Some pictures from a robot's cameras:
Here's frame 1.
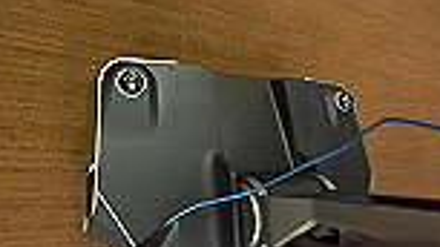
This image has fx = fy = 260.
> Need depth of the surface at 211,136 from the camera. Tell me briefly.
Close to 20.1 inches.
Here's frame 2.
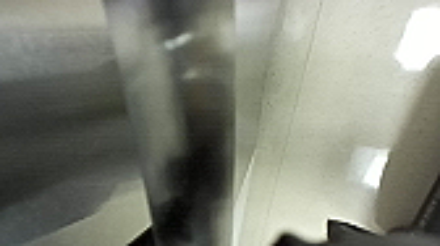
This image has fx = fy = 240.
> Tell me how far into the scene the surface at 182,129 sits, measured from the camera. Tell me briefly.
I'd say 2.6 inches.
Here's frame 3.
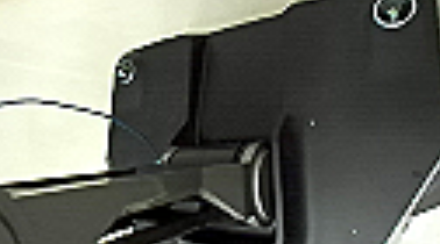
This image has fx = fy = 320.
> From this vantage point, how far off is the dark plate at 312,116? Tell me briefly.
Somewhere near 18.4 inches.
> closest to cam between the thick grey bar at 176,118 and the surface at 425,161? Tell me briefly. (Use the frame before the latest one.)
It looks like the thick grey bar at 176,118 is nearer.
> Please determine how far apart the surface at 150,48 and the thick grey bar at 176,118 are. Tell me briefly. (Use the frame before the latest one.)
Around 0.8 inches, point to point.
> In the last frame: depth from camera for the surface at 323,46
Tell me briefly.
18.7 inches from the camera.
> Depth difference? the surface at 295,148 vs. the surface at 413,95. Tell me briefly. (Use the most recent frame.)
The surface at 295,148 is farther by 2.5 inches.
